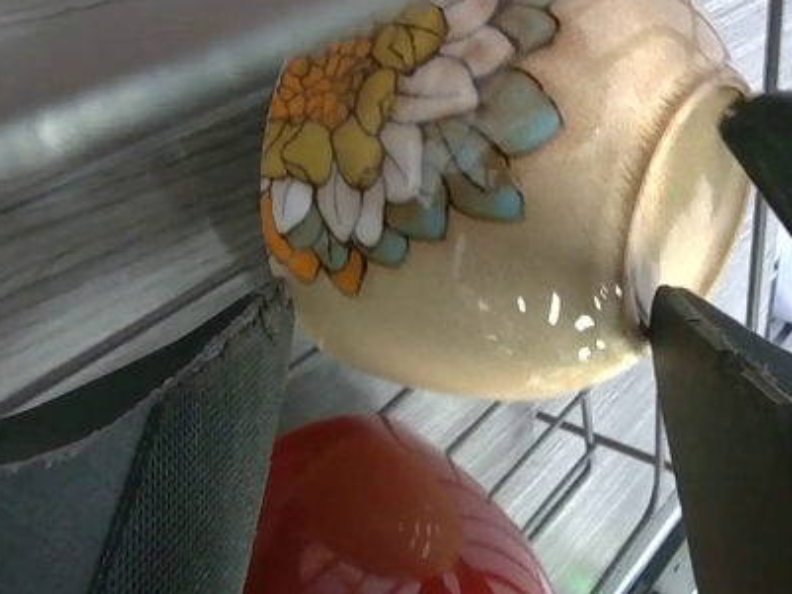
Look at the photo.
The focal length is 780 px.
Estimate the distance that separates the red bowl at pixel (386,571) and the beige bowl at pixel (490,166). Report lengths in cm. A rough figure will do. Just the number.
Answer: 8
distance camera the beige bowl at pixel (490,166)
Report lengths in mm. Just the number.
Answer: 128
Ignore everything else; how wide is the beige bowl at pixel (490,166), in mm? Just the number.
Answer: 95
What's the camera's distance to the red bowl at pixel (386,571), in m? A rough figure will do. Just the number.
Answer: 0.14
